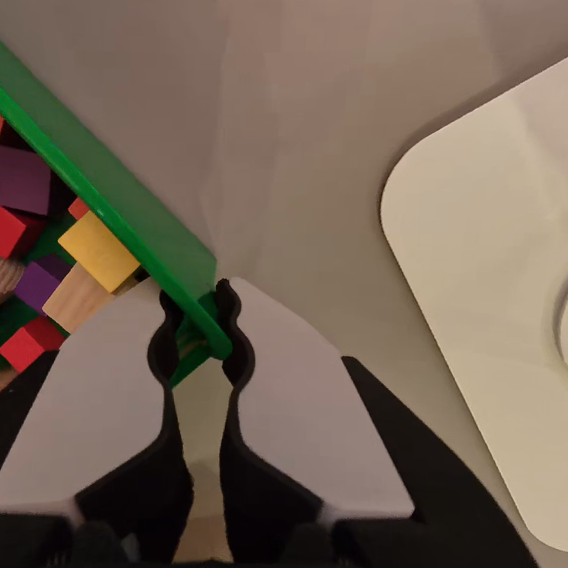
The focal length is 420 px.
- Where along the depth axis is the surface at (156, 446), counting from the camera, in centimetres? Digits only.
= 6.7
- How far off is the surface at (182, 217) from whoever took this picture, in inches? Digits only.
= 7.6
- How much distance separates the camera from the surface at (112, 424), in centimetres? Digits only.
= 6.9
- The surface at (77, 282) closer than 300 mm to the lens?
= Yep
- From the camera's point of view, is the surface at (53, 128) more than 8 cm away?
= Yep
